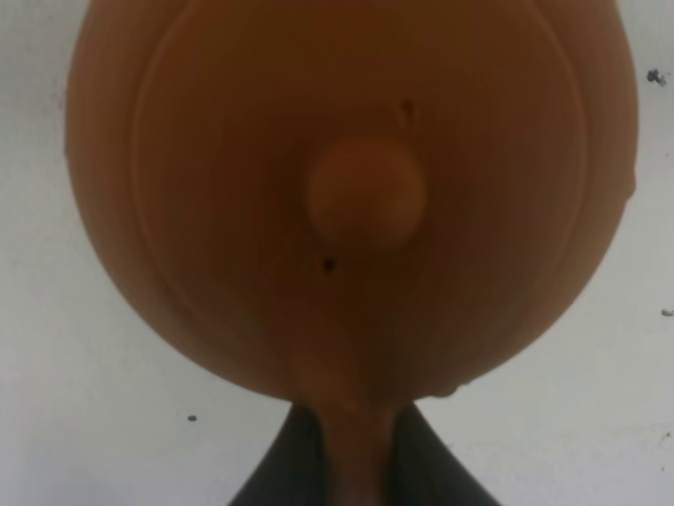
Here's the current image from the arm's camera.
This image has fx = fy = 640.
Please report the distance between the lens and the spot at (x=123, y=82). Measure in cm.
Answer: roughly 13 cm
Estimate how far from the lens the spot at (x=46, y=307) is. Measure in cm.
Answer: roughly 18 cm
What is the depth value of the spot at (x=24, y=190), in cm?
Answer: roughly 16 cm
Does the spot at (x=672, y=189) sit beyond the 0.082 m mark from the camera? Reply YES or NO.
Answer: YES
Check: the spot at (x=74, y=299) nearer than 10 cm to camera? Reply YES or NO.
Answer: NO
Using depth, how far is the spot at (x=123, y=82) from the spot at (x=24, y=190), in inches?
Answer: roughly 2 in
